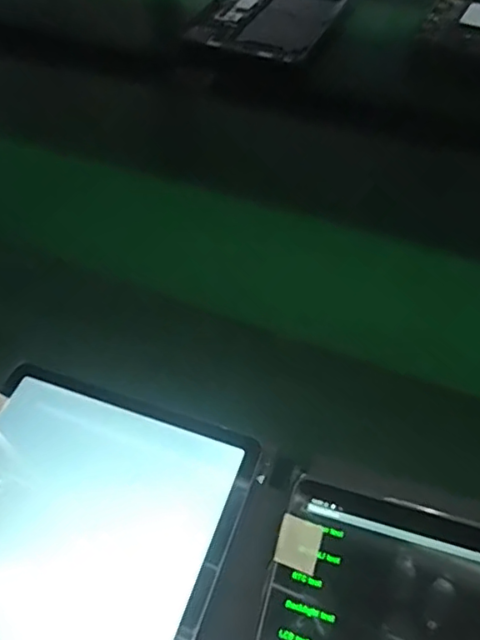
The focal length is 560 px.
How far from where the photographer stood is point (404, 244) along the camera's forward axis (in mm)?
523

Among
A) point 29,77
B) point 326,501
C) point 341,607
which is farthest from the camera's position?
point 29,77

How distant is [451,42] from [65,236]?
51.4 centimetres

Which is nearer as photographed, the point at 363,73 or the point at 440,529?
the point at 440,529

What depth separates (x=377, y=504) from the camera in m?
0.310

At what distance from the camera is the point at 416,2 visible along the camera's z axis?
2.666ft

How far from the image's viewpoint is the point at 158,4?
91.1 cm

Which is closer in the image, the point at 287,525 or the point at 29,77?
the point at 287,525

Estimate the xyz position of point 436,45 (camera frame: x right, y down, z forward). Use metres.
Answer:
(0.235, -0.329, 0.669)

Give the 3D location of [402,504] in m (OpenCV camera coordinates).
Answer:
(0.089, 0.101, 0.311)

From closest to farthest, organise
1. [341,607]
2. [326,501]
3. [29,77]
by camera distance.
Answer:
[341,607], [326,501], [29,77]

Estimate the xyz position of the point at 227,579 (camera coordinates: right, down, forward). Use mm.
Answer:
(-7, 130, 285)

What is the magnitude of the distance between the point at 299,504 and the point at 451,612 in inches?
3.42

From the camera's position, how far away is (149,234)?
0.488 m

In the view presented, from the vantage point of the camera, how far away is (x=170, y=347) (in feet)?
1.358

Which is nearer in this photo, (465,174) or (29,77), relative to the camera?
(465,174)

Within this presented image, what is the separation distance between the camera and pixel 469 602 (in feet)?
0.911

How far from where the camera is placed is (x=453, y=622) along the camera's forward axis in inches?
10.74

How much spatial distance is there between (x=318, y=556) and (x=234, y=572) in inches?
1.72

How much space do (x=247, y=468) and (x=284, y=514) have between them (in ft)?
0.105

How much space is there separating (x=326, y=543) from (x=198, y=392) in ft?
0.436

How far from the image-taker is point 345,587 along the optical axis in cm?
28.2

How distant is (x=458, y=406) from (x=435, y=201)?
0.250 m
